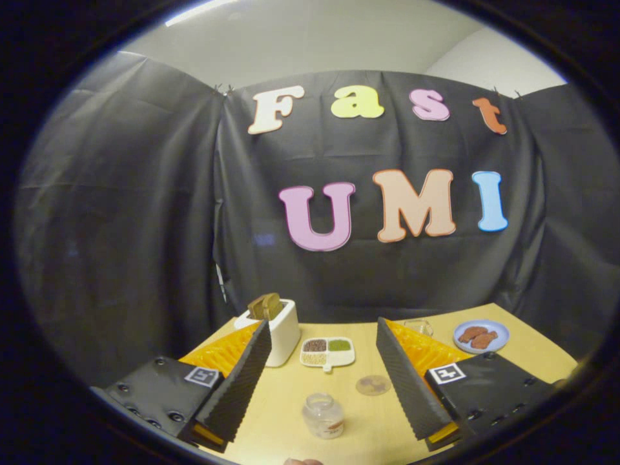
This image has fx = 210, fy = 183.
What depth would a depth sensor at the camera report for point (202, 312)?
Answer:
71.4 cm
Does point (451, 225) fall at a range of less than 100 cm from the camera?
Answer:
yep
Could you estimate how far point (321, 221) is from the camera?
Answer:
80.7 cm
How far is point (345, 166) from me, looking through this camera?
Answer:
78.3 cm
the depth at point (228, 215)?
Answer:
83.9 cm
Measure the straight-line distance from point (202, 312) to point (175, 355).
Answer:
25.0 cm
